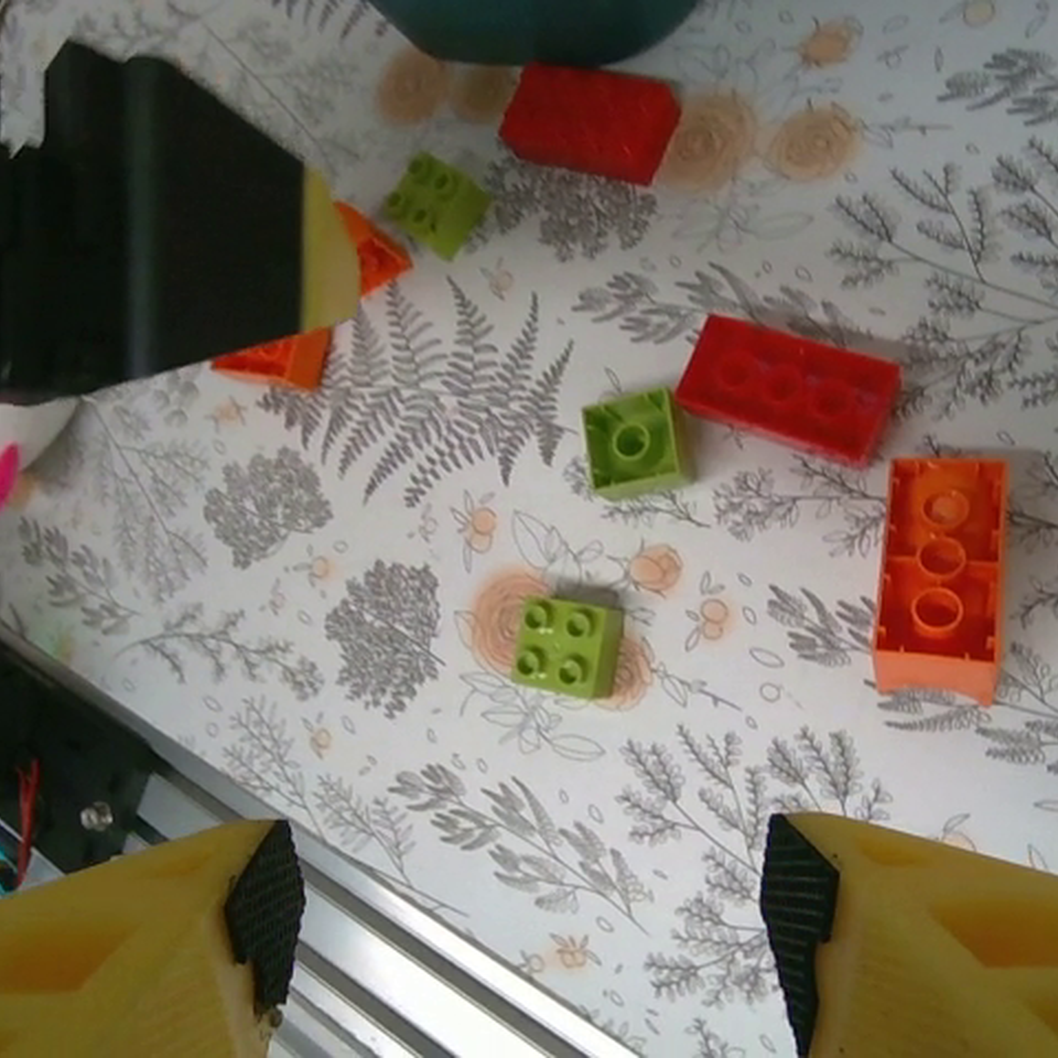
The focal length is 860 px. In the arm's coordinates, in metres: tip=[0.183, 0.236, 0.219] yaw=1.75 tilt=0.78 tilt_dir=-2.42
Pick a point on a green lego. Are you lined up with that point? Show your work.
Green lego: pixel (439, 203)
Where the gripper would land, going straight down: (820, 759)
Gap right in the picture ≈ -0.126 m
Gap up in the picture ≈ 0.218 m
Picture right, in the arm's axes = (cos(yaw), sin(yaw)) = (cos(1.75), sin(1.75)) = (-0.178, 0.984)
Picture up, in the arm's axes = (-sin(yaw), cos(yaw)) = (-0.984, -0.178)
Move = gap right * picture right + gap up * picture up = -0.126 * (-0.178, 0.984) + 0.218 * (-0.984, -0.178) = (-0.192, -0.163) m
New position = tip + move = (0.183, 0.236) + (-0.192, -0.163) = (-0.009, 0.073) m
Distance to move = sqrt((-0.192)^2 + (-0.163)^2) = 0.252 m
Lined up (within 0.02 m)? 0.252 >= 0.02, so no
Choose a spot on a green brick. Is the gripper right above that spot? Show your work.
Green brick: pixel (640, 452)
Where the gripper would land, going straight down: (820, 759)
Gap right in the picture ≈ -0.050 m
Gap up in the picture ≈ 0.104 m
Picture right, in the arm's axes = (cos(yaw), sin(yaw)) = (cos(1.75), sin(1.75)) = (-0.178, 0.984)
Picture up, in the arm's axes = (-sin(yaw), cos(yaw)) = (-0.984, -0.178)
Move = gap right * picture right + gap up * picture up = -0.050 * (-0.178, 0.984) + 0.104 * (-0.984, -0.178) = (-0.093, -0.068) m
New position = tip + move = (0.183, 0.236) + (-0.093, -0.068) = (0.090, 0.168) m
Distance to move = sqrt((-0.093)^2 + (-0.068)^2) = 0.115 m
Lined up (within 0.02 m)? 0.115 >= 0.02, so no
